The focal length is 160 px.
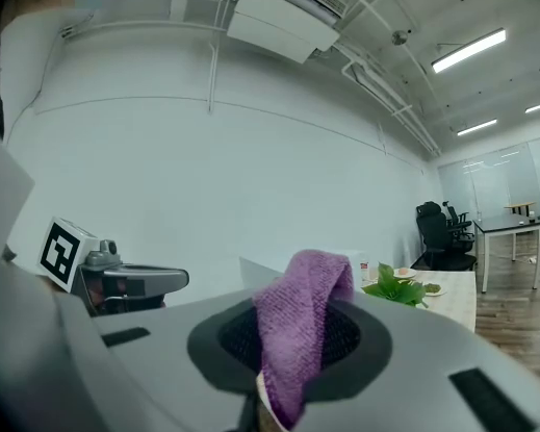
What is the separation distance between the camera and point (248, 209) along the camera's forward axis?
1.11 metres

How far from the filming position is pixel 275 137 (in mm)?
1258

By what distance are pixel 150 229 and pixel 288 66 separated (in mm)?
2165

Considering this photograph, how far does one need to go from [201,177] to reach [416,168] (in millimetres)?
4607

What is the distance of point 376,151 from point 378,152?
6.7 cm

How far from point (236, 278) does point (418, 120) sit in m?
3.87

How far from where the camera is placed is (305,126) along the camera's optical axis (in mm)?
1415

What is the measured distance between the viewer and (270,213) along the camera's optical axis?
3.845ft

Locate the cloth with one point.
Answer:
(299, 329)

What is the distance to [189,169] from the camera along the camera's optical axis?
3.206ft

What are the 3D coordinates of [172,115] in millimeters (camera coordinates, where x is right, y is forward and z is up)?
(-729, 939, 708)

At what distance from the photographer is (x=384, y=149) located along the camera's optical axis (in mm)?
2103

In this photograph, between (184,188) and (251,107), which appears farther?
(251,107)

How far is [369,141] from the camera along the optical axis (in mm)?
1928

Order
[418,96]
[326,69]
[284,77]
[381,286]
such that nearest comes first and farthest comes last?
[381,286], [284,77], [326,69], [418,96]

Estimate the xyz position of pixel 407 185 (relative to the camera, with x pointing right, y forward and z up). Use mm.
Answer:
(2710, 2384, 584)

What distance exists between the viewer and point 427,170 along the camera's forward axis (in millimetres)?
3348

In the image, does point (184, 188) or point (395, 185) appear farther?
point (395, 185)
